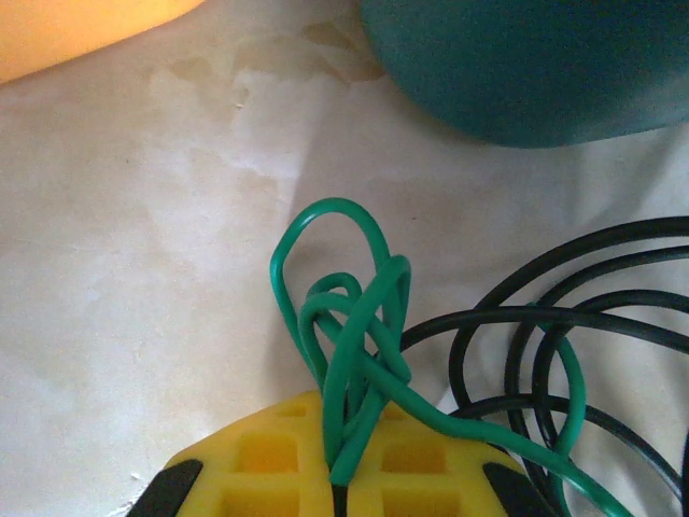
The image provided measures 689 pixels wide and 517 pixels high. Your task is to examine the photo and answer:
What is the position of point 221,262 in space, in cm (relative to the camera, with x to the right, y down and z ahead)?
(-2.7, 0.0, 10.0)

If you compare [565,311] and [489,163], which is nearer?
[565,311]

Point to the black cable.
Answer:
(560,323)

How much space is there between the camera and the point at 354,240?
10.4cm

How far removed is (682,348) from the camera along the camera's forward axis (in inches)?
3.56

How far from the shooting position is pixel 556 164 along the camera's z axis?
113 millimetres

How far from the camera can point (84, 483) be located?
88mm

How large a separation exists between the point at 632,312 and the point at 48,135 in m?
0.15

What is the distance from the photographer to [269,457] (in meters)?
0.07

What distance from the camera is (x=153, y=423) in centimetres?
9.2

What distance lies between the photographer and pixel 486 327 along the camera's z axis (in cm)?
10.2

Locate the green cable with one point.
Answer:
[342, 323]

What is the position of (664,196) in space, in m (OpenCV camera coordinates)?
(0.089, -0.018, 0.114)

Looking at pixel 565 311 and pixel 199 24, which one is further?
pixel 199 24

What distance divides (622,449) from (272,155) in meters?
0.11

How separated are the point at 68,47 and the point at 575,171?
0.13 metres

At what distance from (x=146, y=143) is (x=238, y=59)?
0.107 ft

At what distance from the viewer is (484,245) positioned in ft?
0.35

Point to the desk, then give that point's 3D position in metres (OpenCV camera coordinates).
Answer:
(140, 269), at (-0.046, 0.002, 0.098)
